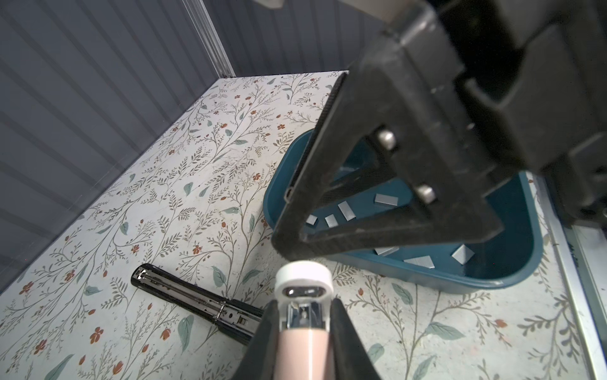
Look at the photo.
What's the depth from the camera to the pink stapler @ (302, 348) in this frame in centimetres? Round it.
roughly 7 cm
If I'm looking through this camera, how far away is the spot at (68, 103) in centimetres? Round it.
roughly 41 cm
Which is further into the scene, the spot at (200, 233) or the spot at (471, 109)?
the spot at (200, 233)
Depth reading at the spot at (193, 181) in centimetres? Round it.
roughly 40 cm
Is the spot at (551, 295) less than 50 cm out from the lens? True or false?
true
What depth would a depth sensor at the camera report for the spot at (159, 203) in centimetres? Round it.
roughly 39 cm
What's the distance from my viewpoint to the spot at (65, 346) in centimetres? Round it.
roughly 26 cm
